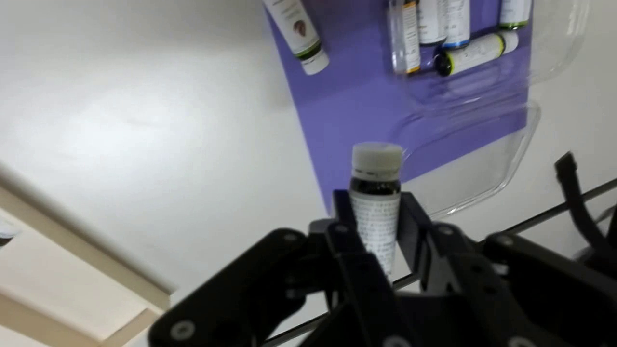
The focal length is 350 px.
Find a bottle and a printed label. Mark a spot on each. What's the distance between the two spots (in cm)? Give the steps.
Bottle: pixel (498, 44), depth ≈ 33.0 cm
Printed label: pixel (431, 24), depth ≈ 29.4 cm
Gap across the image ≈ 7.5 cm
Depth gap = 33.0 - 29.4 = 3.6 cm
Total distance = sqrt(gap across the image^2 + depth gap^2) = sqrt(7.5^2 + 3.6^2) = 8.3 cm
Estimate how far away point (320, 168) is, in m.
0.35
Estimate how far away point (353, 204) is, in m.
0.16
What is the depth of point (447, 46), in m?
0.31
